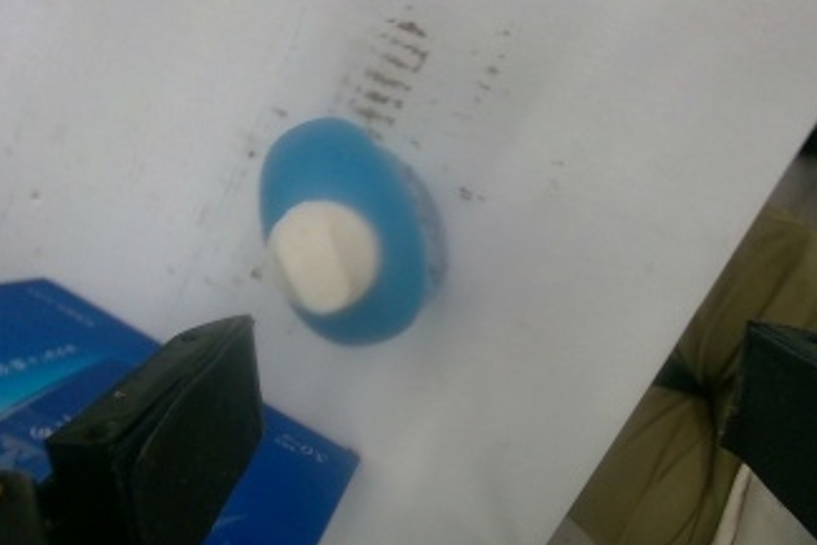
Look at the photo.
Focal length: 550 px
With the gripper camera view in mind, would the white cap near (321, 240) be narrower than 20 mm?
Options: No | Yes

No

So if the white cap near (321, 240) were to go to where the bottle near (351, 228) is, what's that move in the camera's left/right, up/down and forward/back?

8 mm right / 4 mm up / 5 mm forward

